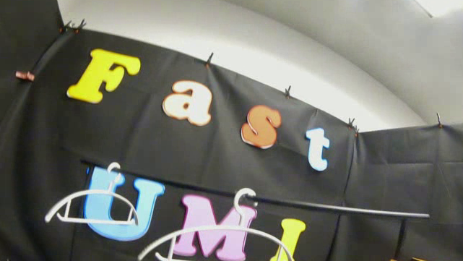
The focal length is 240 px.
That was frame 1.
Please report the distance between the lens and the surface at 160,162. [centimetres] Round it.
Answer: 94 cm
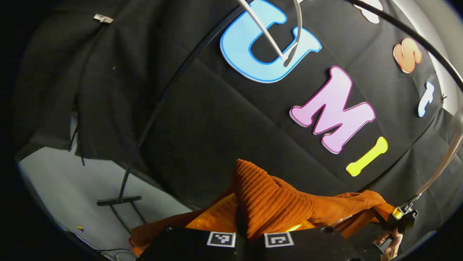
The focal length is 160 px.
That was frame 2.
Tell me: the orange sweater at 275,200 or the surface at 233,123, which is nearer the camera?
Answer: the orange sweater at 275,200
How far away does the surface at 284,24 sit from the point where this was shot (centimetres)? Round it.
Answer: 43 cm
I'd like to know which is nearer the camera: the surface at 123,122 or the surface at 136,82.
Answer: the surface at 136,82
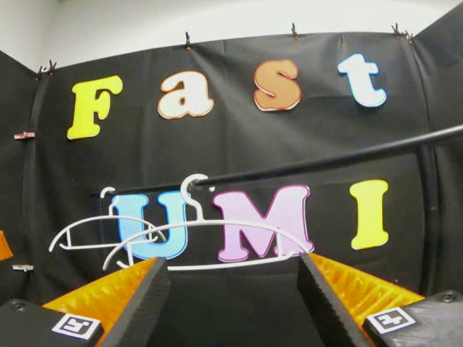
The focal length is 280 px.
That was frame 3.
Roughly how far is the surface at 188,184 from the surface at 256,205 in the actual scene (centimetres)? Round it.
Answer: 52 cm
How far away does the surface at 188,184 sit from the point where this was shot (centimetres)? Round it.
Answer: 48 cm
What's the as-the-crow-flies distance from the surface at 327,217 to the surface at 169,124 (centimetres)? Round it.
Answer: 72 cm
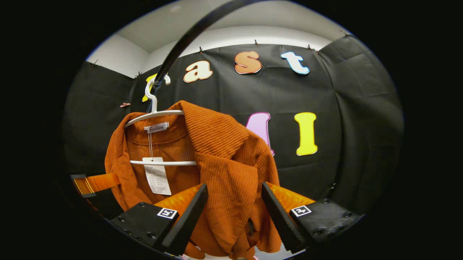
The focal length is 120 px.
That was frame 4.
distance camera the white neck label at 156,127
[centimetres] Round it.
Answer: 18 cm
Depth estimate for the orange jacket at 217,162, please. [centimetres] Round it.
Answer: 14 cm
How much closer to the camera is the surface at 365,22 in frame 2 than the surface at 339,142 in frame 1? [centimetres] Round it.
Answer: 97 cm
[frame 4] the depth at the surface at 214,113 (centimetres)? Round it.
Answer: 16 cm
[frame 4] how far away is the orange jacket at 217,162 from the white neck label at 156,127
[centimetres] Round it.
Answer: 14 cm
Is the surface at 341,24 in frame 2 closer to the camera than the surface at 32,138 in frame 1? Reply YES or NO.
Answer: YES
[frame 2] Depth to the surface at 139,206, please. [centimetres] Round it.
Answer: 79 cm
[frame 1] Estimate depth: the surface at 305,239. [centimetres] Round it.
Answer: 103 cm
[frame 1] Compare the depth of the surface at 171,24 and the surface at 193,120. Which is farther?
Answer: the surface at 171,24
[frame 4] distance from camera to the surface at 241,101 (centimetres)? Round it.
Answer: 67 cm
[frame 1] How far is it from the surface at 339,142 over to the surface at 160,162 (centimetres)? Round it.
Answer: 104 cm
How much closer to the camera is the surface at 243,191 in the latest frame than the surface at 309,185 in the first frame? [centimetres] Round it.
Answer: 102 cm
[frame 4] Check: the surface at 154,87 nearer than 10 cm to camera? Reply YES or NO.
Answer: NO
